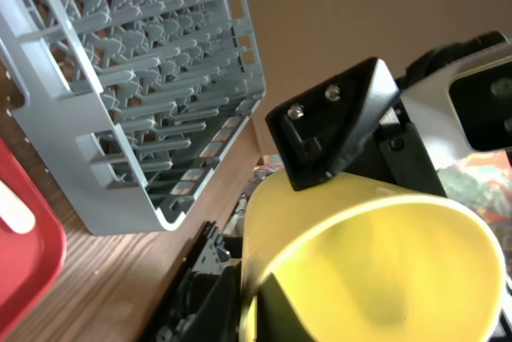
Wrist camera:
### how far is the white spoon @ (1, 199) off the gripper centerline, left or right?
Should be 8.3 in to the left.

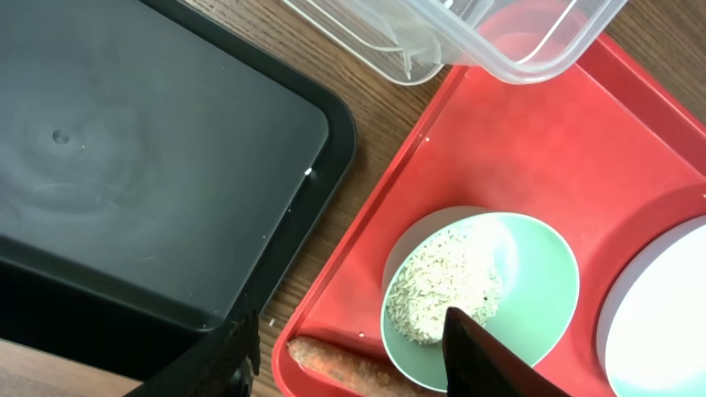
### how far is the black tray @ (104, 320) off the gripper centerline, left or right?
Should be 6.1 in to the left.

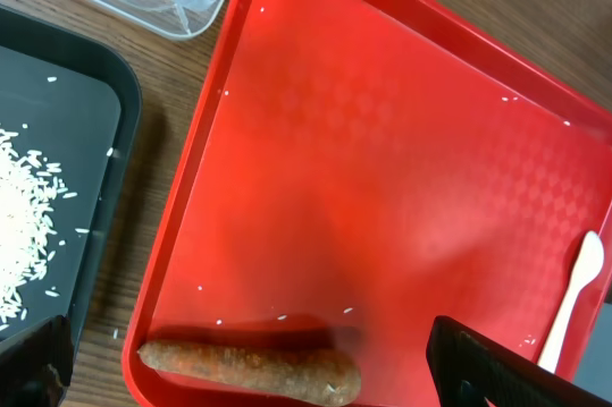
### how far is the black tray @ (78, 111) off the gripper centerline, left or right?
Should be 3.6 in to the left.

